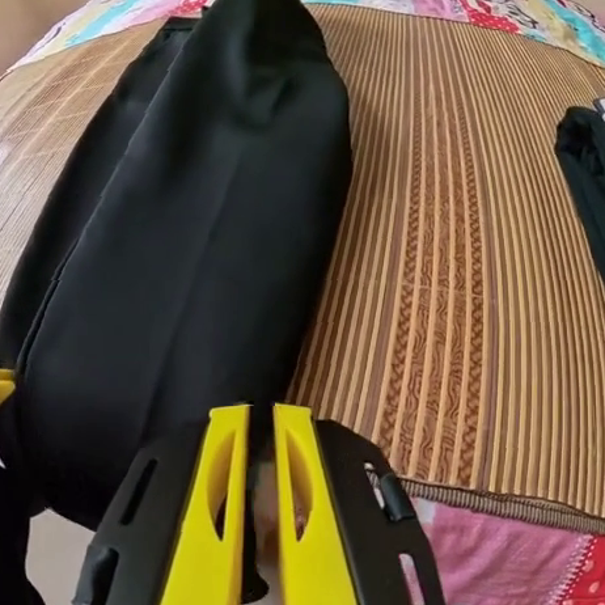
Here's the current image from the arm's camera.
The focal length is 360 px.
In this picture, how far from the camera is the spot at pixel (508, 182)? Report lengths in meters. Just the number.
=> 0.317
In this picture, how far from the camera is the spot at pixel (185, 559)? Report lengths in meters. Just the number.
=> 0.056
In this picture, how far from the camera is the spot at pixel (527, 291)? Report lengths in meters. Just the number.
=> 0.249
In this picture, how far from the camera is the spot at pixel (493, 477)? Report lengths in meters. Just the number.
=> 0.179
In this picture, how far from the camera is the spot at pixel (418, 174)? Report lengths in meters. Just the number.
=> 0.328
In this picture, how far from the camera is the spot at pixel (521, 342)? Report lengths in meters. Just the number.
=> 0.226
